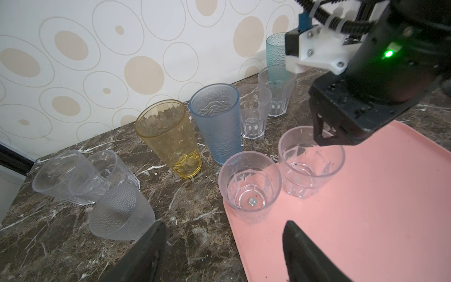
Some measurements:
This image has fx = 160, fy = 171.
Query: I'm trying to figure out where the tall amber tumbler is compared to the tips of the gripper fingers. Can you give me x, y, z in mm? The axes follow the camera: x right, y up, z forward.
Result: (-85, 58, 138)
